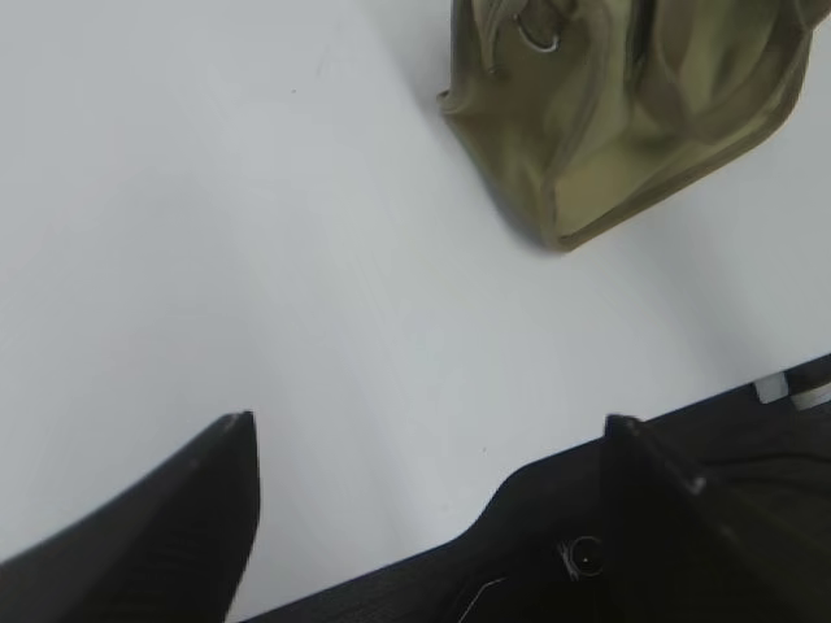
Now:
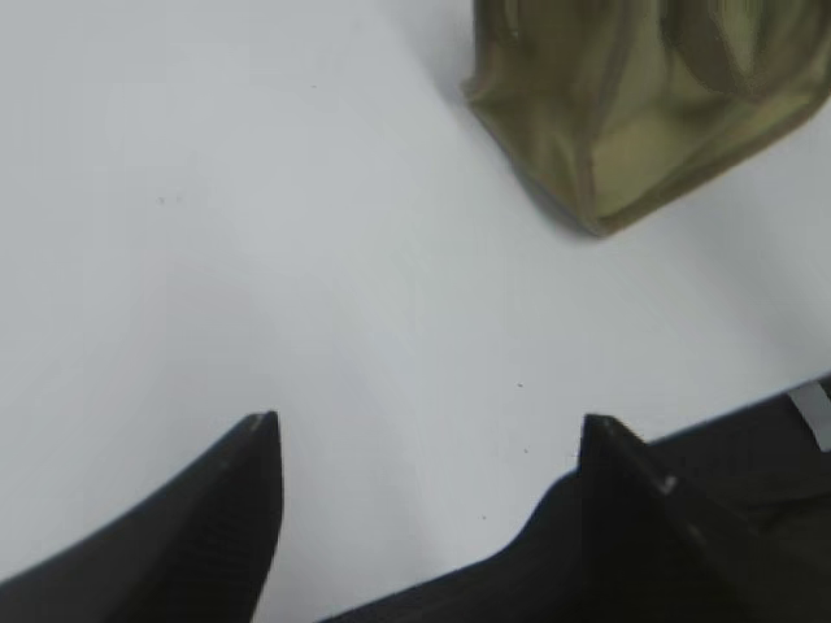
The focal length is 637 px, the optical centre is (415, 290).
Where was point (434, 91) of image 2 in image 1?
[412, 99]
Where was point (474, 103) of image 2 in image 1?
[449, 116]
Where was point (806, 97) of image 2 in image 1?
[762, 121]
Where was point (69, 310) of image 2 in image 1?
[65, 315]
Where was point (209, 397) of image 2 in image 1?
[201, 401]
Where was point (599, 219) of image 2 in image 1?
[559, 238]
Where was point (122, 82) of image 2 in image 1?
[104, 77]
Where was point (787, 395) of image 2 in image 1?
[711, 404]
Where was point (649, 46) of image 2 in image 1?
[612, 100]
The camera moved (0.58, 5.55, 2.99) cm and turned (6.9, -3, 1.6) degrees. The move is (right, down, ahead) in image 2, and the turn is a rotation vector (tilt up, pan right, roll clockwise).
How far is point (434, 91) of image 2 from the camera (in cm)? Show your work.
Same point in image 1: (412, 99)
Lens distortion: small
Corrected for the turn = (412, 99) rotated by (-6.9, 3, -1.6) degrees = (441, 180)
Disparity in y = 180 - 91 = 89 px
Pixels from centre = 180 - 290 = -110 px
Depth = (focal length * move down - pixels from centre * move ahead) / disparity = (637 * 5.55 - (-110) * 2.99) / 89 = (3535.35 - (-328.9)) / 89 = 3864.25 / 89 = 43.4 cm
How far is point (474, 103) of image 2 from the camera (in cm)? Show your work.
Same point in image 1: (449, 116)
Lens distortion: small
Corrected for the turn = (449, 116) rotated by (-6.9, 3, -1.6) degrees = (478, 194)
Disparity in y = 194 - 103 = 91 px
Pixels from centre = 194 - 290 = -96 px
Depth = (focal length * move down - pixels from centre * move ahead) / disparity = (637 * 5.55 - (-96) * 2.99) / 91 = (3535.35 - (-287.04)) / 91 = 3822.39 / 91 = 42.0 cm
